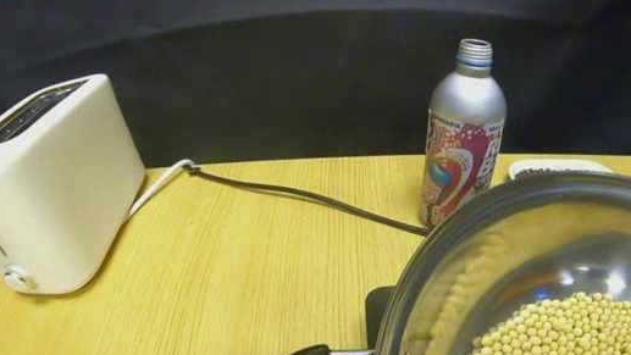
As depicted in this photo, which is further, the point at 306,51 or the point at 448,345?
the point at 306,51

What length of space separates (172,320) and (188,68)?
1.275 feet

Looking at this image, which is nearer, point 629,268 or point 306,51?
point 629,268

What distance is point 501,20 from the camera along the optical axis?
46.2cm

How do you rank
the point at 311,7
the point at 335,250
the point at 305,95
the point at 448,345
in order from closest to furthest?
the point at 448,345
the point at 335,250
the point at 311,7
the point at 305,95

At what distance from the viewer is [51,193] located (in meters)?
0.272

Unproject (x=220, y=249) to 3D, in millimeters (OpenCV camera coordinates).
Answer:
(-89, 73, 347)

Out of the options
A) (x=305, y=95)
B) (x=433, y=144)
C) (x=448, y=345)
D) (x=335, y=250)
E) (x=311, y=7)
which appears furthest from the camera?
(x=305, y=95)

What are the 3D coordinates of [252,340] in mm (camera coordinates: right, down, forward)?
(-48, 132, 255)

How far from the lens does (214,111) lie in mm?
552

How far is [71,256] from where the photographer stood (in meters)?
0.289

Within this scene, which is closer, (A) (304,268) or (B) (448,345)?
(B) (448,345)

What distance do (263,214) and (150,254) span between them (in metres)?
0.121

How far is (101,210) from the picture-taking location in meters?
0.346

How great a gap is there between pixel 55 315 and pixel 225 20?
442 millimetres

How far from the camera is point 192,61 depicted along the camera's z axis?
1.664 ft

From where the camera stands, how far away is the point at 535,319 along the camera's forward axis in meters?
0.189

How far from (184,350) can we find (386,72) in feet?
1.512

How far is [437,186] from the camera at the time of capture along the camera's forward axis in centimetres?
30.8

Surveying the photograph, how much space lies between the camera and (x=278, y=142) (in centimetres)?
58.8

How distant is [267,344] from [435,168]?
0.199 meters

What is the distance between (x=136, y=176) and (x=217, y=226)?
0.141m

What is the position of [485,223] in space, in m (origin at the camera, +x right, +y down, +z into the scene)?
(0.084, 0.025, 0.180)
